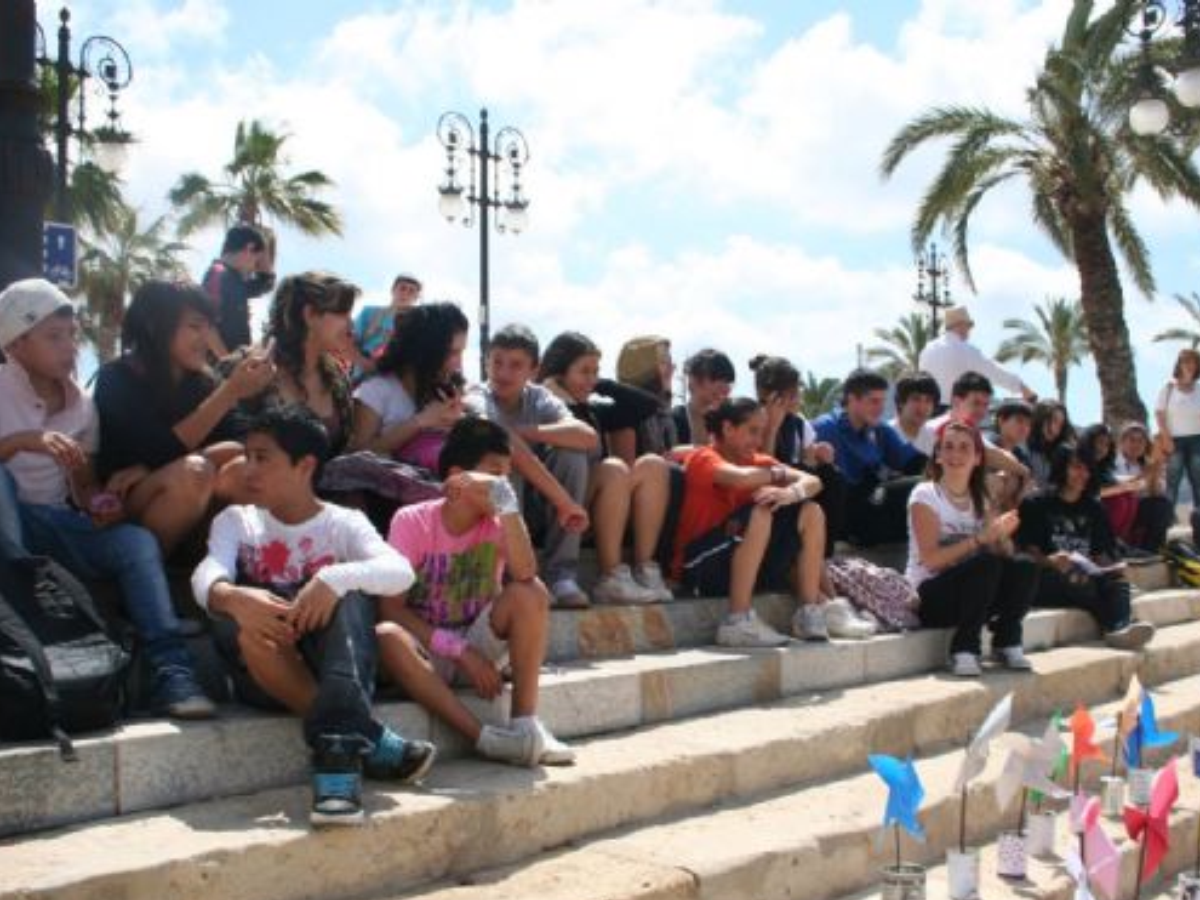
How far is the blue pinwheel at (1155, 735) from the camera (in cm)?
509.0
